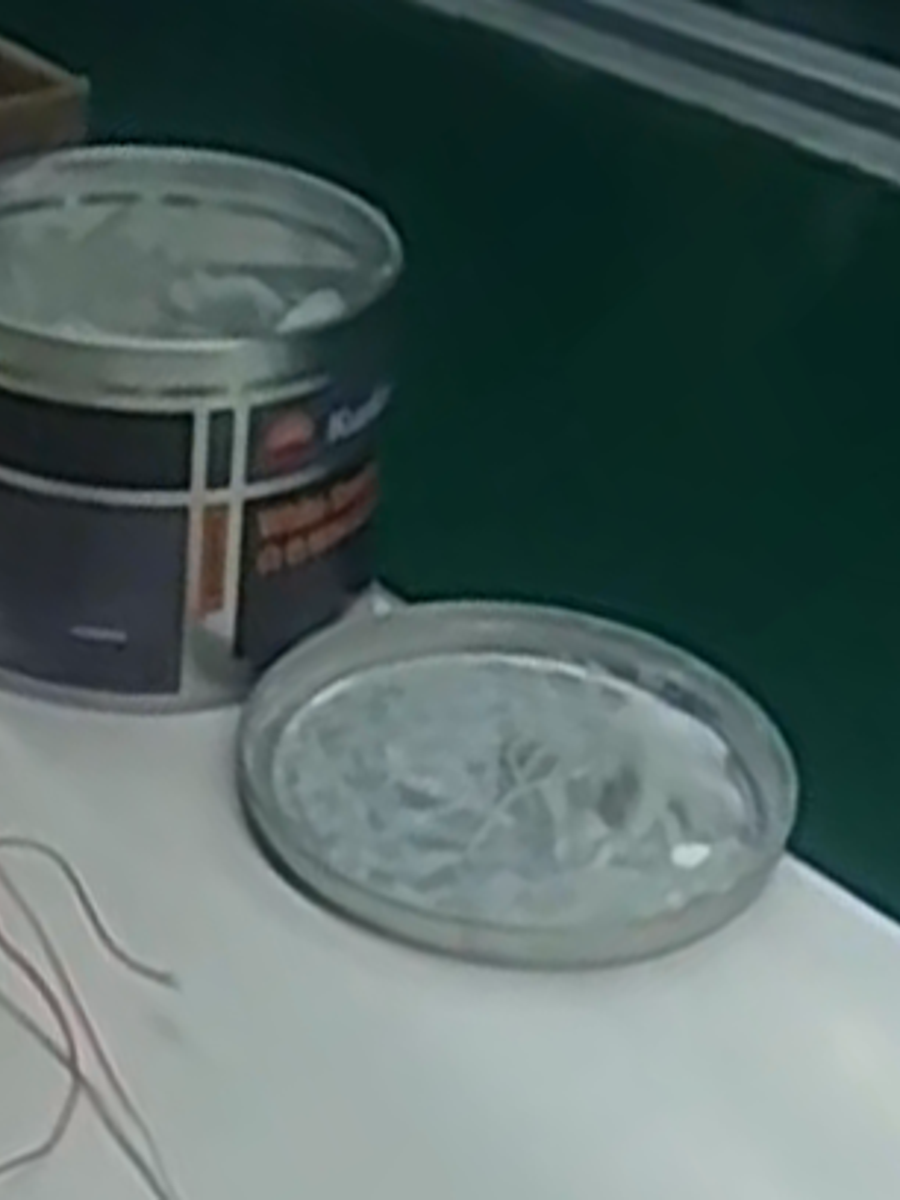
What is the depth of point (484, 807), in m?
0.54
